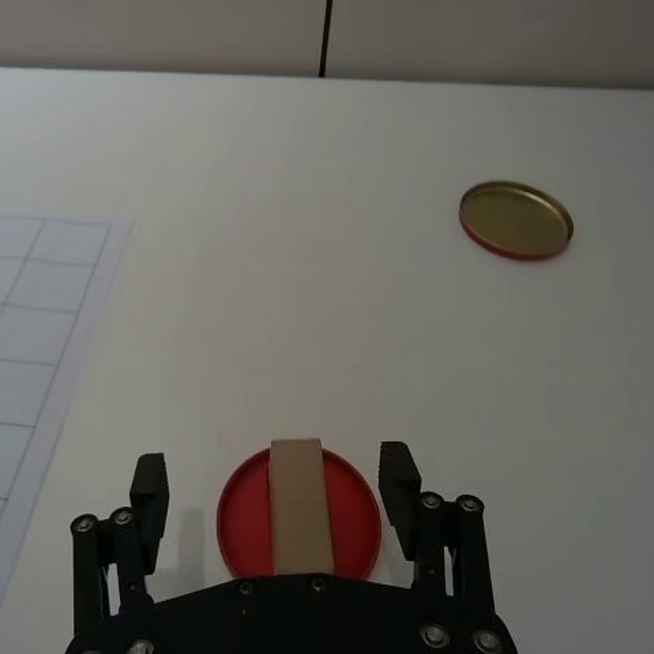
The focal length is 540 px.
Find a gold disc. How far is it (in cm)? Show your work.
Location: (517, 221)
Edge pixels: (459, 206), (573, 235)
Apparent span = √((573 - 459)² + (235 - 206)²) = 118 px
Real span ≈ 6.4 cm
Depth = focal length · real span / apparent span = 540 · 6.4 / 118 = 29.3 cm
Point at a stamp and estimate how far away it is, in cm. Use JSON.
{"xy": [300, 503], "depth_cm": 18.0}
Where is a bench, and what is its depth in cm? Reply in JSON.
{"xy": [274, 312], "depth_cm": 27.0}
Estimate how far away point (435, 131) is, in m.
0.35
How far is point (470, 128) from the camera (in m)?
0.35
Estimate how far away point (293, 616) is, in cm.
10.6
